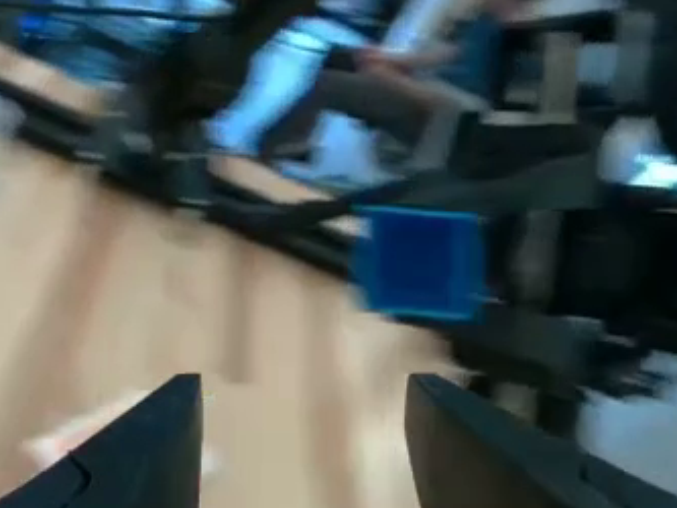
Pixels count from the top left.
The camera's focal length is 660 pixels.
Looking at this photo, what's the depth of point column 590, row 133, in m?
0.253 m
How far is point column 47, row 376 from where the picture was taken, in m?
0.400 m
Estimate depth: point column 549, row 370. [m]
0.255 m
